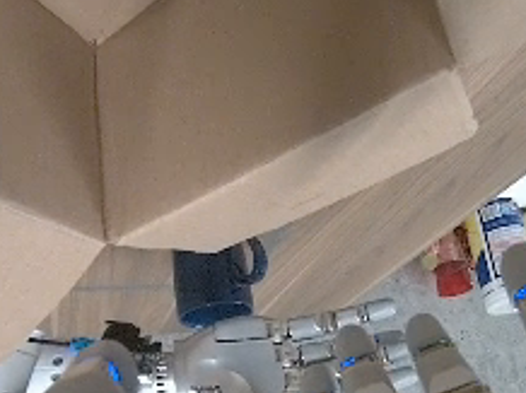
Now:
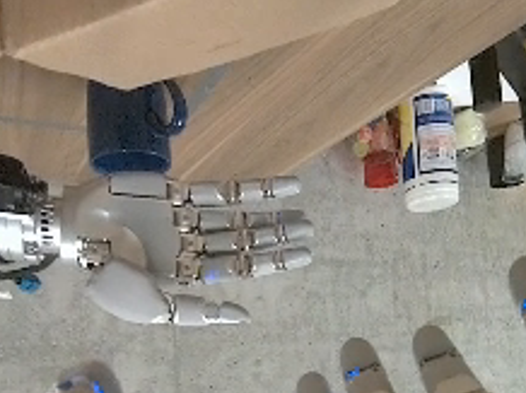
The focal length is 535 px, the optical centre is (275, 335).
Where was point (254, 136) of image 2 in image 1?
[327, 268]
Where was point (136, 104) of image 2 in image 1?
[219, 263]
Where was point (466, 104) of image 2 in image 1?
out of view
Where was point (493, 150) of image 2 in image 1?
out of view
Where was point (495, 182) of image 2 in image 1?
out of view
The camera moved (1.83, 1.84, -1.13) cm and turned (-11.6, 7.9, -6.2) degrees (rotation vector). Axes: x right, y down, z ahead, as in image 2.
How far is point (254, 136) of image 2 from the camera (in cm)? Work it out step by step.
In image 1: (327, 268)
Lens distortion: small, but non-square pixels can throw off triangulation
Estimated depth ≈ 78.1 cm
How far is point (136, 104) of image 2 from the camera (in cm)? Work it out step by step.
In image 1: (219, 263)
Lens distortion: small, but non-square pixels can throw off triangulation
Estimated depth ≈ 52.1 cm
